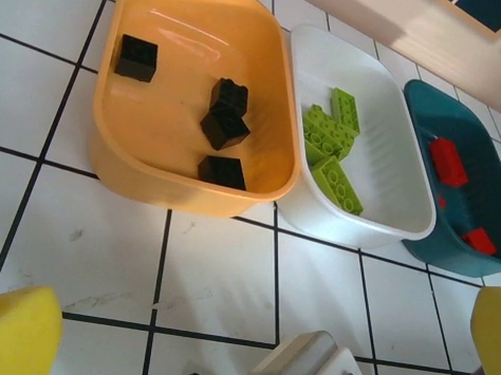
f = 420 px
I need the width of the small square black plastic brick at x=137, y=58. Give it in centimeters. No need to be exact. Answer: It measures about 3 centimeters.
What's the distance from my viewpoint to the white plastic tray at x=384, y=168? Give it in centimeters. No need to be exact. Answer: 48 centimeters from the camera.
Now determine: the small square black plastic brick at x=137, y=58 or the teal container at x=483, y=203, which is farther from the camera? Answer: The teal container is further away.
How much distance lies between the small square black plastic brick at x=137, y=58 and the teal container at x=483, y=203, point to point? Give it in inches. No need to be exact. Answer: Roughly 18 inches.
